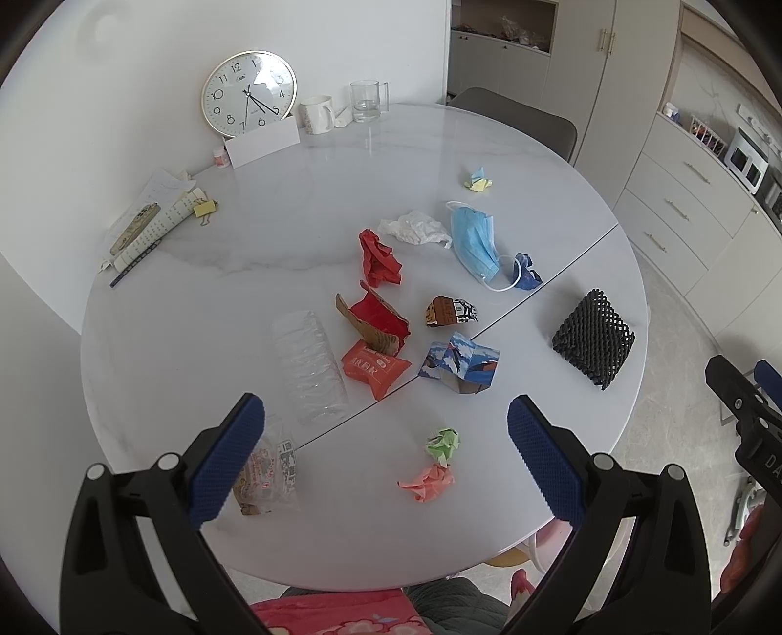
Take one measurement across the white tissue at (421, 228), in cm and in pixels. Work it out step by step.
Physical span ≈ 10.8 cm
Edges: (380, 221), (447, 233)
Span in the image = √((447 − 380)² + (233 − 221)²) = 68 px
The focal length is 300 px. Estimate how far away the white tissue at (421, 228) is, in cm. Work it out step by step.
Distance = focal length × physical span ÷ span in the image = 300 × 10.8 ÷ 68 = 47.6 cm
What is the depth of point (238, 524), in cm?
25.5
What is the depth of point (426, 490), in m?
0.274
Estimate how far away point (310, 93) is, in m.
0.673
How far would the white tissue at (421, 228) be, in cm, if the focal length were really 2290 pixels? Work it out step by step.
Distance = focal length × physical span ÷ span in the image = 2290 × 10.8 ÷ 68 = 363.7 cm
